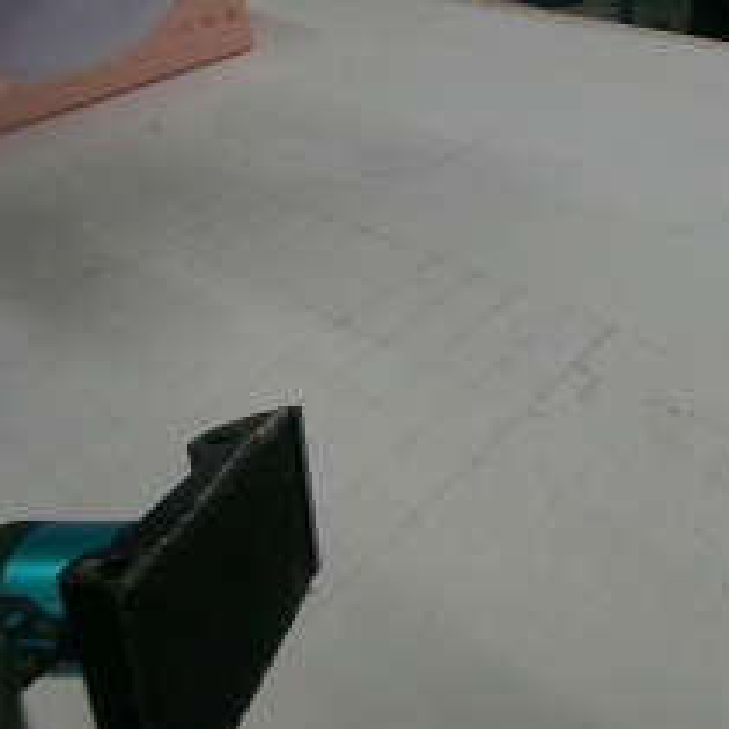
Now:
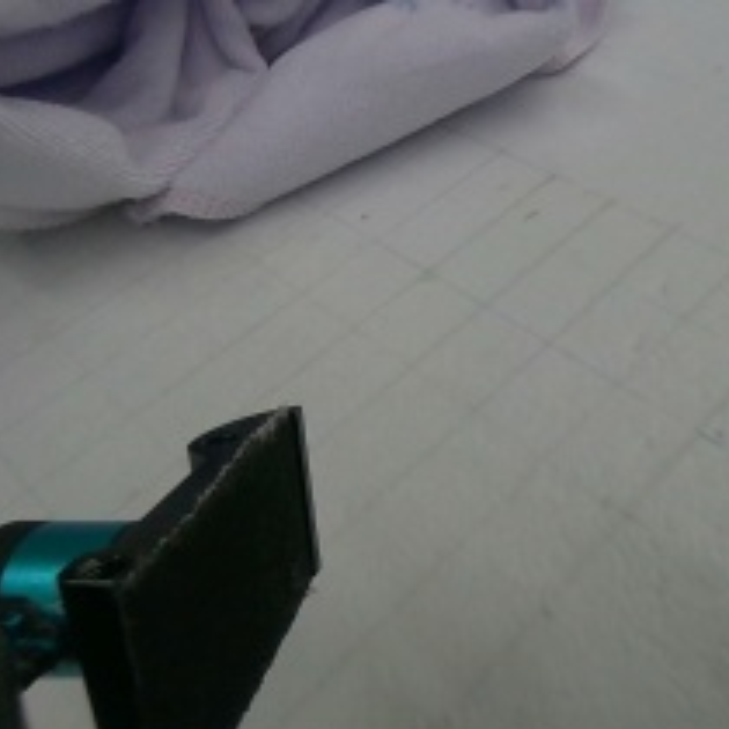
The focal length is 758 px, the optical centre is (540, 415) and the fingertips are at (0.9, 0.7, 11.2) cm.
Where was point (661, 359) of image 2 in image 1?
[504, 368]
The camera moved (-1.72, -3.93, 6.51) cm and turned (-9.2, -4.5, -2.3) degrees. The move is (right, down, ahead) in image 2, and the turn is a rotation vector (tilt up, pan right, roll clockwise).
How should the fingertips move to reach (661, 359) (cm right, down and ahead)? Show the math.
In image 1: (504, 368)
Lens distortion: small
Corrected for the turn = (504, 368) rotated by (9.2, 4.5, 2.3) degrees = (568, 243)
Parallax in y = 243 − 359 = -116 px
Pixels from centre = 243 − 415 = -172 px
Depth = (focal length × move down − pixels from centre × move ahead) ÷ parallax = (758 × (-3.93) − (-172) × 6.51) ÷ (-116) = (-2978.94 − (-1119.72)) ÷ (-116) = -1859.22 ÷ (-116) = 16.0 cm
Right of the camera = (x − centre x) × depth ÷ focal length = (661 − 540) × 16.0 ÷ 758 = 2.6 cm
Down from the camera = (y − centre y) × depth ÷ focal length = (359 − 415) × 16.0 ÷ 758 = -1.2 cm
Offset = (right, down, depth) − fingertips = (2.6, -1.2, 16.0) − (0.9, 0.7, 11.2) = (1.7, -1.9, 4.8) cm
Would closing now pinch that exact spot? no
